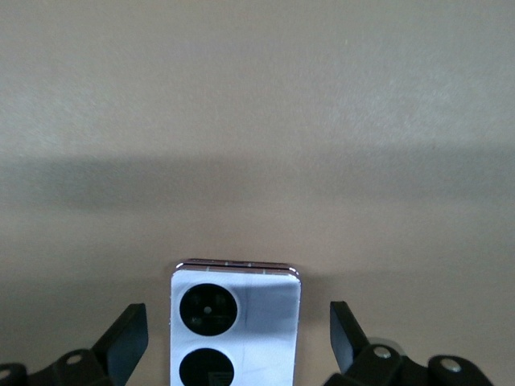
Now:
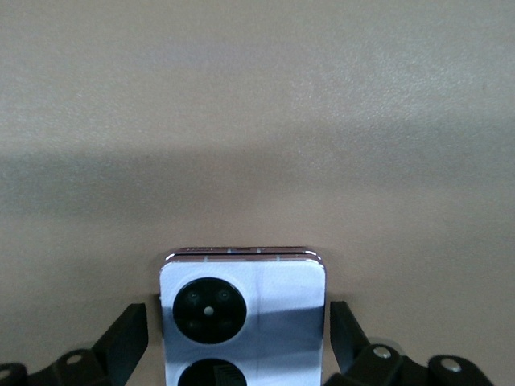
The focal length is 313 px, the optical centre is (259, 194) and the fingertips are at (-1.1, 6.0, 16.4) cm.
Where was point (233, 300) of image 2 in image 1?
[227, 302]
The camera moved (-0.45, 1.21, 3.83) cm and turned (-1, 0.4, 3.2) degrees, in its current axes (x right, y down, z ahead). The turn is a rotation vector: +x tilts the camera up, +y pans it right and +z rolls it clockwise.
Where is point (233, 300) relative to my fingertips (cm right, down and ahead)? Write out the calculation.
Match in image 1: (227, 302)
Lens distortion: small
Without the rotation = (227, 302) rotated by (1, -0.4, -3.2) degrees = (231, 298)
Parallax in x = 231 - 233 = -2 px, too small to triangulate
Estimated depth ~ 13.4 cm
Right of the camera = (x - centre x) * depth / focal length = (233 - 259) * 13.4 / 313 = -1.1 cm
Down from the camera = (y - centre y) * depth / focal length = (300 - 194) * 13.4 / 313 = 4.5 cm
Offset = (right, down, depth) - fingertips = (-1.1, 4.5, 13.4) - (-1.1, 6.0, 16.4) = (0.0, -1.5, -3.0) cm
Would the fingertips close on that exact spot? maybe
